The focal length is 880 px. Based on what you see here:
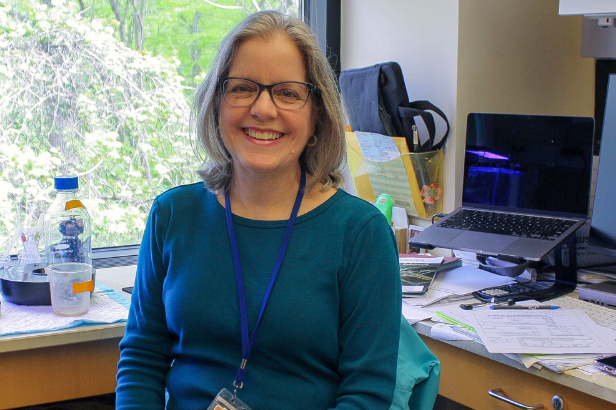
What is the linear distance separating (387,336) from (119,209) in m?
1.36

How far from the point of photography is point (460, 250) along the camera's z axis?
2.22m

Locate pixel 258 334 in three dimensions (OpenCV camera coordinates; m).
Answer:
(-0.08, 0.21, 1.42)

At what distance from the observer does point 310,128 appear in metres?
1.54

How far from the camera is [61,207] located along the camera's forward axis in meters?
1.99

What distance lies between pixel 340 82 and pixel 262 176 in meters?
1.09

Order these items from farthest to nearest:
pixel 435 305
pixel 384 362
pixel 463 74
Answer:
pixel 463 74, pixel 435 305, pixel 384 362

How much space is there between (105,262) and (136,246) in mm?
134

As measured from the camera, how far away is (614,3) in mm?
2001

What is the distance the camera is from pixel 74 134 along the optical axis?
8.29ft

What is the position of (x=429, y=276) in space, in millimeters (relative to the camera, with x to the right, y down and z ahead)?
(284, 169, 2087)

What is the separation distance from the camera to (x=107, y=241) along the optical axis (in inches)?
101

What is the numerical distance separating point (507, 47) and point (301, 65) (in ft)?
3.47

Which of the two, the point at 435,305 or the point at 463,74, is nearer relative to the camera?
the point at 435,305

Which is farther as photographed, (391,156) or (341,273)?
(391,156)

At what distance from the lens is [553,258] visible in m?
2.06

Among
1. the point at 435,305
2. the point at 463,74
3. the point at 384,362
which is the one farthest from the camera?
the point at 463,74

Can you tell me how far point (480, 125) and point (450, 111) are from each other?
164mm

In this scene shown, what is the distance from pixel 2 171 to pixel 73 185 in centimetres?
55

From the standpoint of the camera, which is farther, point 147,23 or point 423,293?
point 147,23

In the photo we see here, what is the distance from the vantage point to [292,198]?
1540 millimetres

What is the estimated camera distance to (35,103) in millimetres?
2461

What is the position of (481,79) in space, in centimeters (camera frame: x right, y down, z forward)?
(45, -33, 236)
